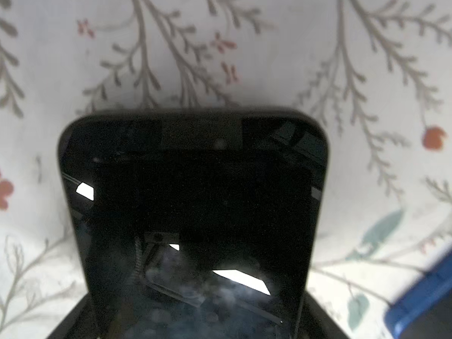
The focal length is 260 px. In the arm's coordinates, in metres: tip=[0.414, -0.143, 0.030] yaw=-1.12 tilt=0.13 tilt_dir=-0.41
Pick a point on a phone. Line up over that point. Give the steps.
Phone: pixel (180, 262)
Spot straight below the gripper: (193, 304)
Gap right in the picture ≈ -0.004 m
Gap up in the picture ≈ 0.025 m
Picture right, in the arm's axes = (cos(yaw), sin(yaw)) = (cos(-1.12), sin(-1.12)) = (0.436, -0.900)
Picture up, in the arm's axes = (-sin(yaw), cos(yaw)) = (0.900, 0.436)
Move = gap right × picture right + gap up × picture up = -0.004 × (0.436, -0.900) + 0.025 × (0.900, 0.436) = (0.021, 0.015) m
Goal = tip + move = (0.414, -0.143) + (0.021, 0.015) = (0.435, -0.128) m
Length of the move = √(0.021² + 0.015²) = 0.026 m
Lined up before moving (within 0.02 m)? 0.026 ≥ 0.02, so no
